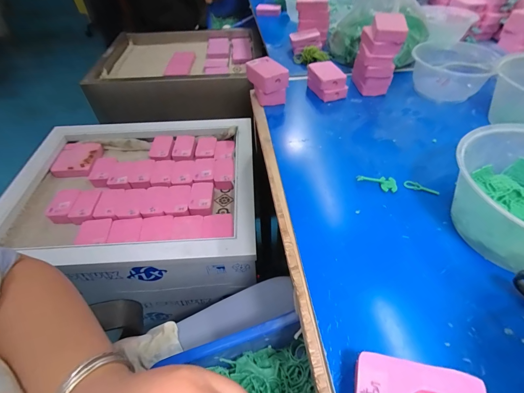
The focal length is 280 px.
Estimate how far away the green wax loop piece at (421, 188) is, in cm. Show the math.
Edges: (403, 184), (439, 193)
Real size ≈ 4.6 cm
Size in the image = √((439 − 403)² + (193 − 184)²) = 37 px
Depth = focal length × real size ÷ size in the image = 280 × 4.6 ÷ 37 = 34.8 cm
